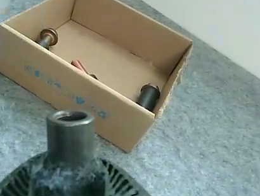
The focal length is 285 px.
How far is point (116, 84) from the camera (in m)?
0.316
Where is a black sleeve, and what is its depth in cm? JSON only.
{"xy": [70, 138], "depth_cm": 10.3}
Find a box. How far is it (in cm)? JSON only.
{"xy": [68, 89], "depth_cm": 24.2}
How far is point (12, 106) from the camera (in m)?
0.256
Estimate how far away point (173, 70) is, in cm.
33.5
